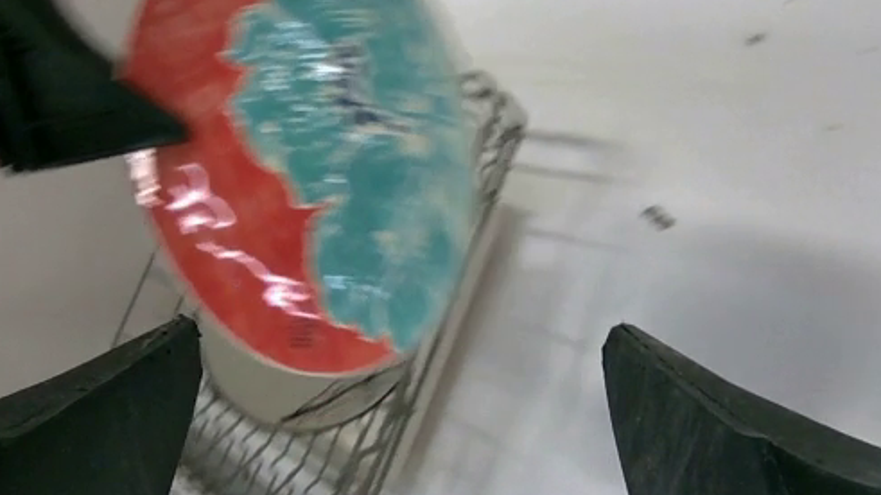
The red plate at (313, 128) lies roughly 18.2 cm from the fingertips.
